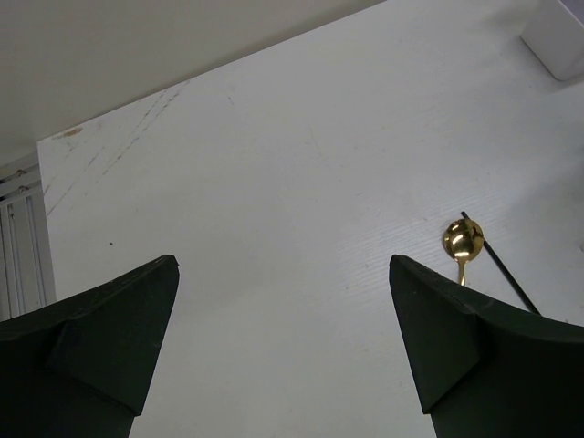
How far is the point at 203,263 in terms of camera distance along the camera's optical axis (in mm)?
433

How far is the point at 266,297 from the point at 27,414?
34.4 centimetres

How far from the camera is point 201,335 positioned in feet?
1.329

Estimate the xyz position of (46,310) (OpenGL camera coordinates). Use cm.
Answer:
(-6.3, -2.2, -9.0)

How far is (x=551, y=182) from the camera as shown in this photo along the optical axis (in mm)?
411

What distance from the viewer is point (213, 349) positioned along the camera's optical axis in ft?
1.307

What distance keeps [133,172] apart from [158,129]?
0.072m

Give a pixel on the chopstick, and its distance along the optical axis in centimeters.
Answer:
[506,272], 38.3 centimeters

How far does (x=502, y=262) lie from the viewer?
38.9cm

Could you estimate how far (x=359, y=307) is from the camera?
393 millimetres

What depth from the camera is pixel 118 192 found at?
0.483 metres

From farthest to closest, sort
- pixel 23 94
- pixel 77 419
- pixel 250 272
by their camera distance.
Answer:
pixel 23 94 → pixel 250 272 → pixel 77 419

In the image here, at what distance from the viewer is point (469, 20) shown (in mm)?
501

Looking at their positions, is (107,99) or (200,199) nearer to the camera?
(200,199)

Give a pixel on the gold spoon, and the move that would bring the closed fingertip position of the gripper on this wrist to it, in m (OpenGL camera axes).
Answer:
(463, 239), offset (0.192, -0.001, -0.243)

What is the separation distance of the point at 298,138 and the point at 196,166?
0.142 meters

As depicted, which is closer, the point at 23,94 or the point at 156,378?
the point at 156,378

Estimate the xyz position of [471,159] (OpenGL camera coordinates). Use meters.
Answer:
(0.215, 0.079, -0.433)

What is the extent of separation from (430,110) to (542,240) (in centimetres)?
20.5
